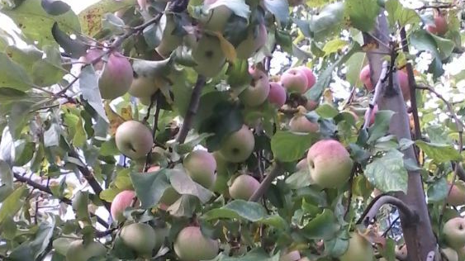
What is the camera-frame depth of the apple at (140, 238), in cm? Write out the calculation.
Edges: (119, 236), (157, 236)
Real span across the line of sight ≈ 5.1 cm
Span in the image = 157 − 119 = 38 px
Focal length ≈ 620 px
Depth = focal length × real span / span in the image = 620 × 5.1 / 38 = 83.2 cm
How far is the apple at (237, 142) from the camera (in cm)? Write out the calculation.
Edges: (252, 131), (224, 159)
Real span across the line of sight ≈ 6.2 cm
Span in the image = √((252 − 224)² + (159 − 131)²) = 40 px
Depth = focal length × real span / span in the image = 620 × 6.2 / 40 = 96.1 cm
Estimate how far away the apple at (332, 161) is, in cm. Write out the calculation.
Edges: (329, 139), (329, 188)
Real span across the line of sight ≈ 6.3 cm
Span in the image = 188 − 139 = 49 px
Depth = focal length × real span / span in the image = 620 × 6.3 / 49 = 79.7 cm
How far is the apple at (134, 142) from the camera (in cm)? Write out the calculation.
Edges: (134, 120), (134, 160)
Real span across the line of sight ≈ 5.9 cm
Span in the image = 160 − 120 = 40 px
Depth = focal length × real span / span in the image = 620 × 5.9 / 40 = 91.5 cm
